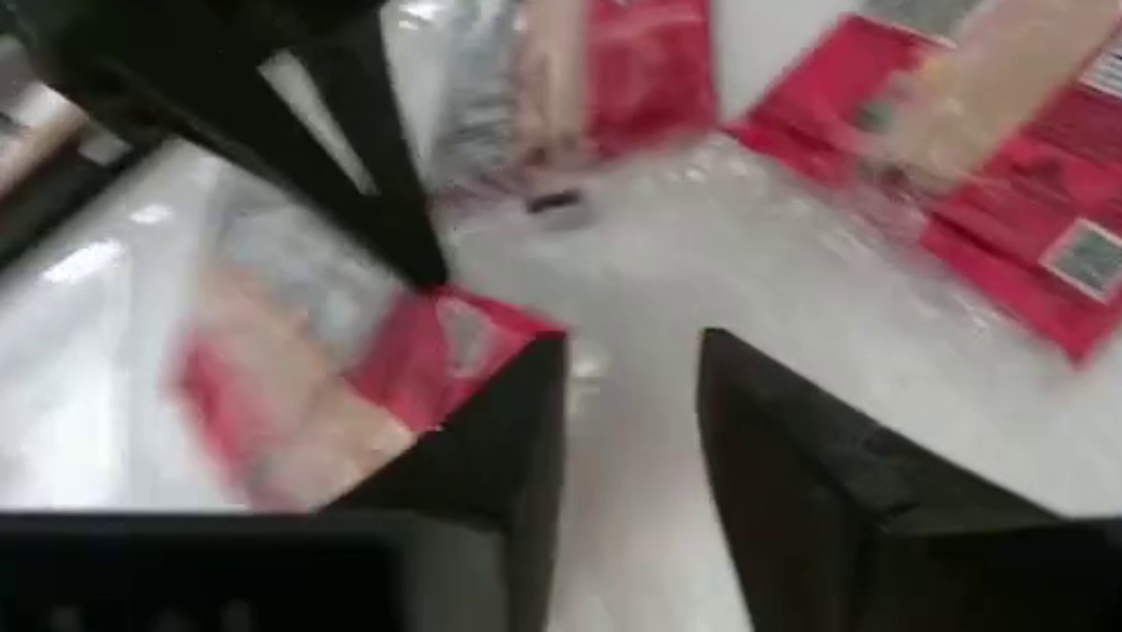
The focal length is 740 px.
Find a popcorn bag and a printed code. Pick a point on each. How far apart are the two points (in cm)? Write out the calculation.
Popcorn bag: pixel (1043, 92), depth ~ 16.0 cm
Printed code: pixel (1093, 258), depth ~ 14.2 cm
Difference in the image plane ~ 3.6 cm
Depth difference = 16.0 - 14.2 = 1.8 cm
Distance = sqrt(difference in the image plane**2 + depth difference**2) = sqrt(3.6**2 + 1.8**2) = 4.0 cm
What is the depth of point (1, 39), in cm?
13.9
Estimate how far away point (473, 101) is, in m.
0.272
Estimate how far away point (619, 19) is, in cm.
25.0
